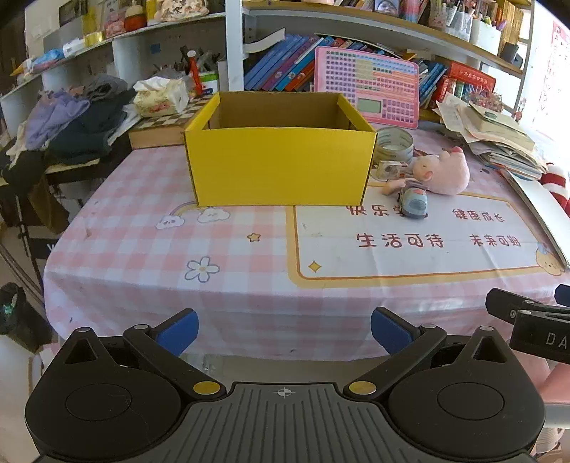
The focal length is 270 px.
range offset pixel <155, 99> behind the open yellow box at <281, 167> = 166 mm
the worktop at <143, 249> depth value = 313 mm
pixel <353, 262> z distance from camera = 309 mm
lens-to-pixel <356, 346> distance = 338 mm
